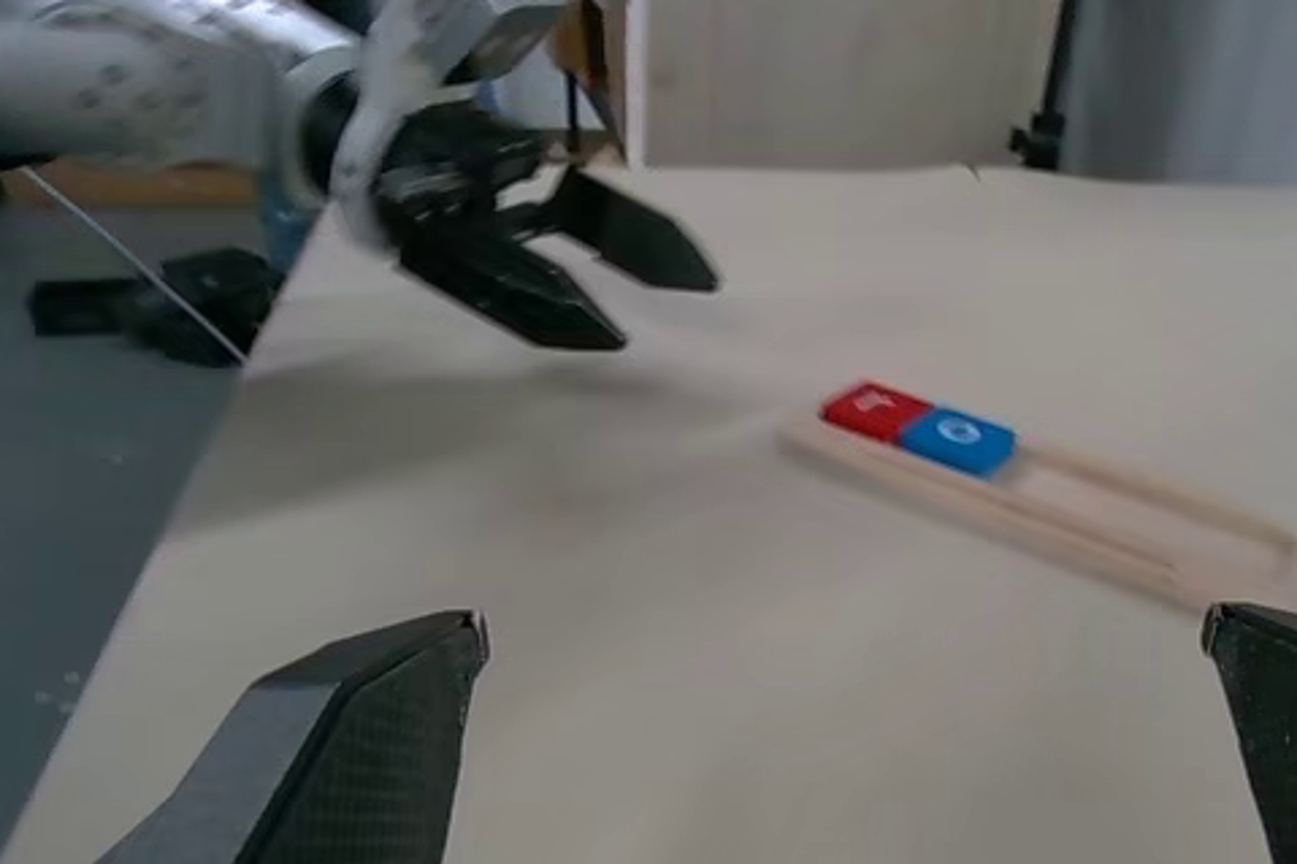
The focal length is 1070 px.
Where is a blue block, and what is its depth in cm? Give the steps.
Position in the image: (951, 437)
Edges: (910, 424), (1007, 457)
Size in the image = √((1007 − 910)² + (457 − 424)²) = 102 px
Actual size ≈ 3.7 cm
Depth = focal length × actual size / size in the image = 1070 × 3.7 / 102 = 38.8 cm
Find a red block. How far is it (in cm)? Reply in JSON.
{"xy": [878, 410], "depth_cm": 39.4}
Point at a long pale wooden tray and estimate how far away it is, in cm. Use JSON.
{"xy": [1173, 543], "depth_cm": 34.6}
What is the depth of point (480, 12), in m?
0.33
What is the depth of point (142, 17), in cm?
34.9
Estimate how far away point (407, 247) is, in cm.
37.1
